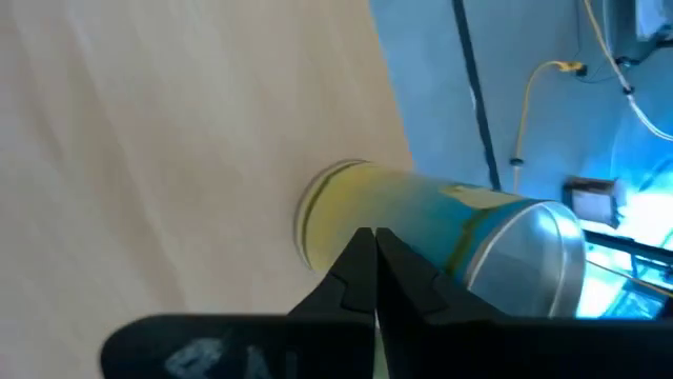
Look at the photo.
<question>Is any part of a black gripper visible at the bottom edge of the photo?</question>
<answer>Yes, part of a black gripper is visible there.</answer>
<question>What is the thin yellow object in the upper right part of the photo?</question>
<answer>A yellow cable</answer>
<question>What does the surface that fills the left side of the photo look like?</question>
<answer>It is a pale, light-brown surface with a faint wood-like grain.</answer>
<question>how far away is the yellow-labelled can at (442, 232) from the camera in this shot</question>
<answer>Approximately 10.6 cm</answer>
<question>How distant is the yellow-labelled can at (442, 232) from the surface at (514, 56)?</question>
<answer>Approximately 198.8 cm</answer>
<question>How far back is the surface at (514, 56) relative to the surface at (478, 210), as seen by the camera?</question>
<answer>Approximately 163.8 cm</answer>
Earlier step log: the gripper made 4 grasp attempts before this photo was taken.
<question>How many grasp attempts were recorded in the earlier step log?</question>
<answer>4 grasp attempts</answer>
